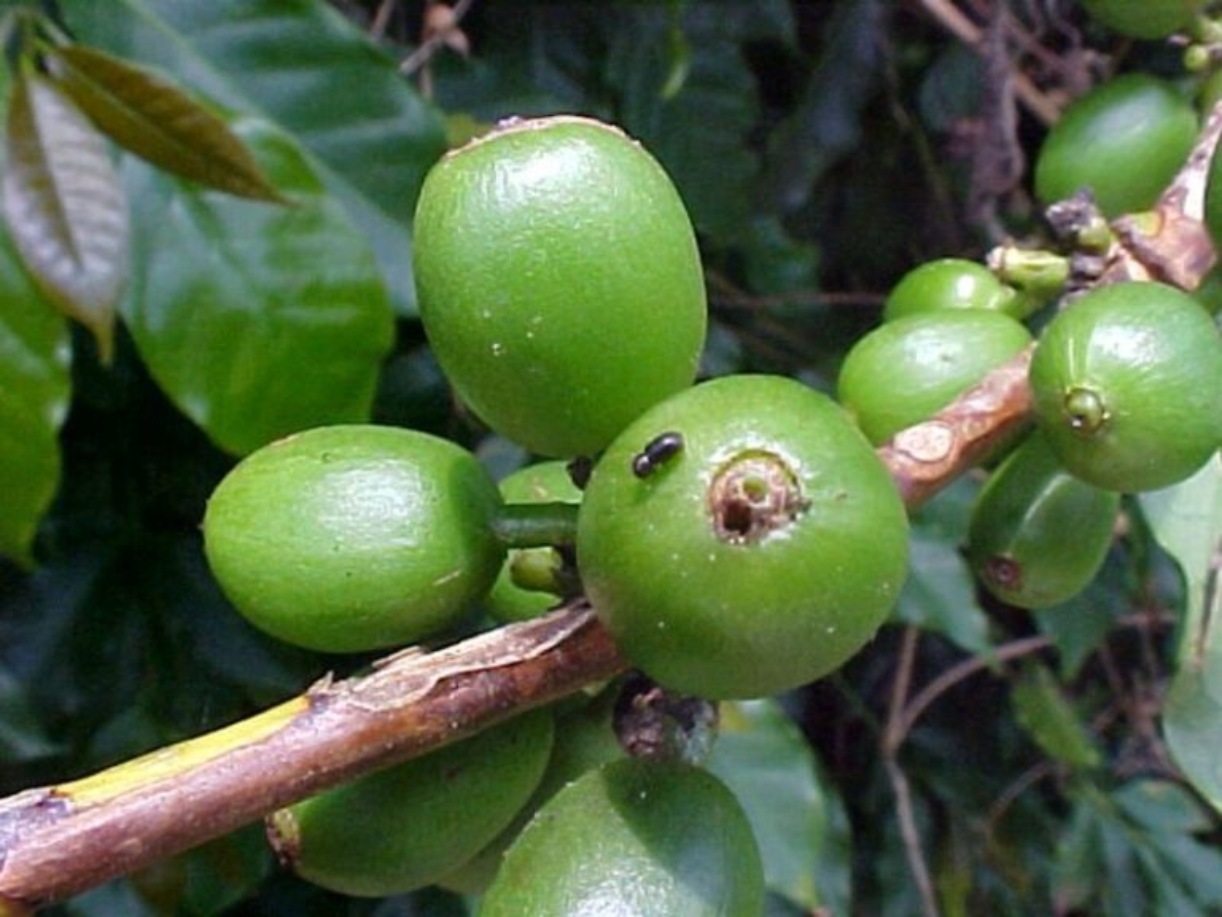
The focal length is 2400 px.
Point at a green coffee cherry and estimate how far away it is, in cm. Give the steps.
Pixel: (557, 282)
Edge pixels: (519, 123), (602, 448)
Apparent size = sqrt((602 - 519)^2 + (448 - 123)^2) = 335 px
Real size: about 1.5 cm
Depth = focal length * real size / apparent size = 2400 * 1.5 / 335 = 10.7 cm
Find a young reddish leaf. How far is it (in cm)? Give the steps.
Pixel: (159, 121)
Edge pixels: (51, 53), (284, 201)
Apparent size = sqrt((284 - 51)^2 + (201 - 53)^2) = 276 px
Real size: about 1.7 cm
Depth = focal length * real size / apparent size = 2400 * 1.7 / 276 = 14.8 cm
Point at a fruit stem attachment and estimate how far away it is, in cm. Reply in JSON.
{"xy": [537, 524], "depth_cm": 11.3}
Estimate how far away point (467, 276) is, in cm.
10.9
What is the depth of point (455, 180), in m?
0.110
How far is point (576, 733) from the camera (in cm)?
12.0
